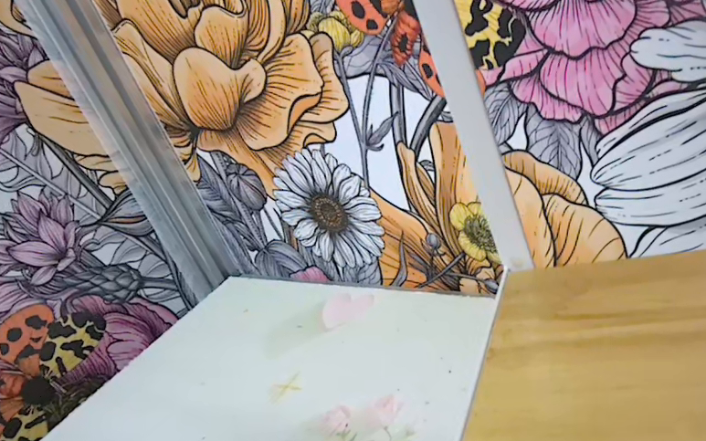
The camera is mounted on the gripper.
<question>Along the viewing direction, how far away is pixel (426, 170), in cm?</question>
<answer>51.2</answer>
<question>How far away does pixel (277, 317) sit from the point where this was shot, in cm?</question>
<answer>60.4</answer>
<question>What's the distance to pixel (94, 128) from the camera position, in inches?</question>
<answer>26.9</answer>
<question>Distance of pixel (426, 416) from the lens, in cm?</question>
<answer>40.9</answer>
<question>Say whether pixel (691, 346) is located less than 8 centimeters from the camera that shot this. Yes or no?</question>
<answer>no</answer>
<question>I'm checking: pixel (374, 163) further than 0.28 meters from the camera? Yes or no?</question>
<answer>yes</answer>
